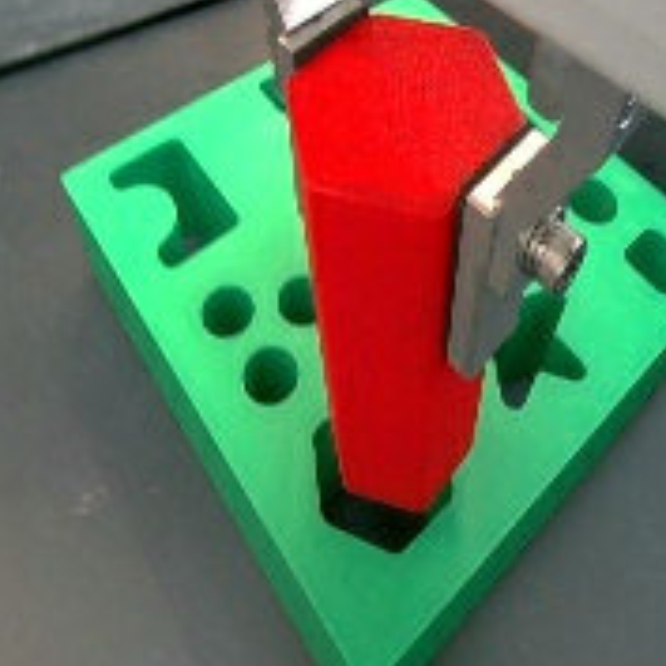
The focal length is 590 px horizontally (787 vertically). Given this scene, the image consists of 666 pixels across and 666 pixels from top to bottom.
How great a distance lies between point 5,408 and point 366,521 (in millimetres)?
177

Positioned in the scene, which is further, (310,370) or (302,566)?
(310,370)

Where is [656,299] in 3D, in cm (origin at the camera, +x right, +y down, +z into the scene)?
(14.4, -1.1, 25.2)

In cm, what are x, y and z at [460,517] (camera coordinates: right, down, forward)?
(4.5, 4.9, 20.3)

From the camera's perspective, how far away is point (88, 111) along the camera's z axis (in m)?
0.398

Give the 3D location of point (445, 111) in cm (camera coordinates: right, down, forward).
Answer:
(2.5, -3.6, 12.9)

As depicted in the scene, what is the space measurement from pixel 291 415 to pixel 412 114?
11.7 cm

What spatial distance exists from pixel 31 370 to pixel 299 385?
151 mm

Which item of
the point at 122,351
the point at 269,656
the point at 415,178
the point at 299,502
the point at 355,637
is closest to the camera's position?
the point at 415,178

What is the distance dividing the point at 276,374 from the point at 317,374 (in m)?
0.024

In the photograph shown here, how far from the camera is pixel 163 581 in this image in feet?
0.805

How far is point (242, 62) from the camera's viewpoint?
42.6 cm

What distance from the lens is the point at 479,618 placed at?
0.773 ft

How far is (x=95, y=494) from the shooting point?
265 mm

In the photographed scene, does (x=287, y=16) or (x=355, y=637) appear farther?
(x=355, y=637)

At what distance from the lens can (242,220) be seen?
0.278m

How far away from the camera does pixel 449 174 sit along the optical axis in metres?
0.117

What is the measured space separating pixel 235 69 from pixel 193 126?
0.125 metres

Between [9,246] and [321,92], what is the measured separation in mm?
270

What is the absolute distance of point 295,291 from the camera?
26.4 cm

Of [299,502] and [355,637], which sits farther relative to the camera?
[299,502]

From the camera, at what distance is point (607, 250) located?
266 mm

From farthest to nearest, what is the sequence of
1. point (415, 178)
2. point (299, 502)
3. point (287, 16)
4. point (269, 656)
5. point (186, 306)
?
1. point (186, 306)
2. point (269, 656)
3. point (299, 502)
4. point (287, 16)
5. point (415, 178)
